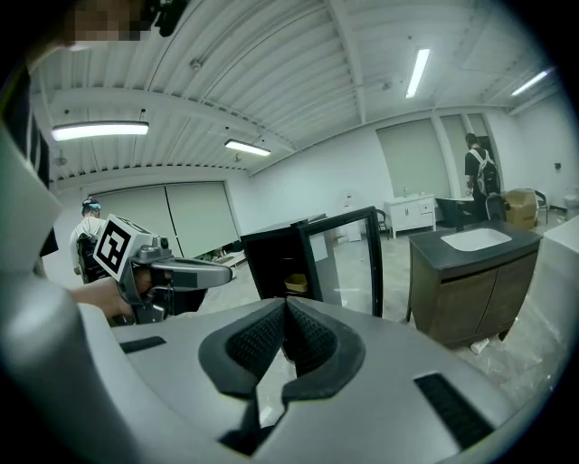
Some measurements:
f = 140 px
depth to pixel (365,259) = 0.6 metres.
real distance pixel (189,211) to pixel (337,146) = 4.2 metres.
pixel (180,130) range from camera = 1.6 metres.
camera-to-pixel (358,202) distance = 3.2 metres.
